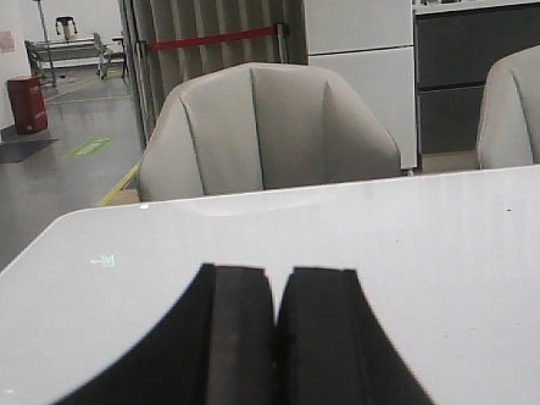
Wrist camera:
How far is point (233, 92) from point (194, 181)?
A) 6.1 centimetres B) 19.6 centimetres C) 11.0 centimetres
B
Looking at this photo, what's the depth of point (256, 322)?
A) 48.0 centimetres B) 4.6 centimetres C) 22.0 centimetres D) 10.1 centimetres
D
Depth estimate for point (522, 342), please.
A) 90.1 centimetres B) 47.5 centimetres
B
